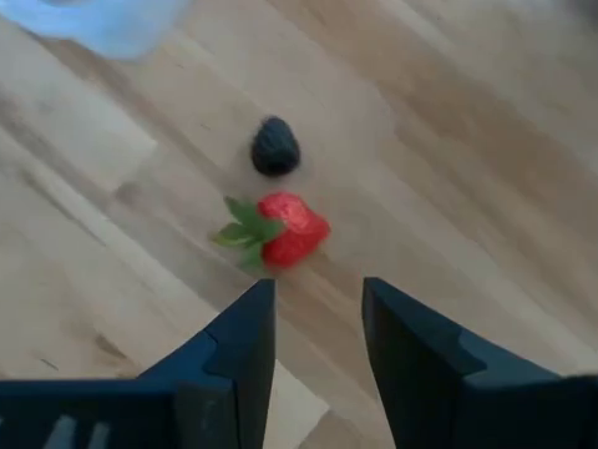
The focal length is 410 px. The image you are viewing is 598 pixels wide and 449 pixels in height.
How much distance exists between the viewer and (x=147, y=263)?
197 mm

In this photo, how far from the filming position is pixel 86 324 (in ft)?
0.638

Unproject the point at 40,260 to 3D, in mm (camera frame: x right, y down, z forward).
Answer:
(-129, 18, 196)

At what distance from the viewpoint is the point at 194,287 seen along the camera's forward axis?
0.197 meters

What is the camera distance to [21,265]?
0.195 m

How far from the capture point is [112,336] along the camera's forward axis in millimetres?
195

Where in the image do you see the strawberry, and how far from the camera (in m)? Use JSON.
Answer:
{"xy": [287, 231], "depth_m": 0.175}

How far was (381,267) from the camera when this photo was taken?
0.200 metres

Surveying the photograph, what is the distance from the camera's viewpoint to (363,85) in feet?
0.670

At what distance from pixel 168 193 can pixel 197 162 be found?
0.069 feet

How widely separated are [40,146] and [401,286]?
0.636ft

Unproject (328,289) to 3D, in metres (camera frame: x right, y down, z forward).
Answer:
(0.014, 0.032, 0.198)

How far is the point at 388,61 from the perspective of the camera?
0.206 m

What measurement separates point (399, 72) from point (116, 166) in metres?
0.149

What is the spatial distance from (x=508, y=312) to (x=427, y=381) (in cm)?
15.4
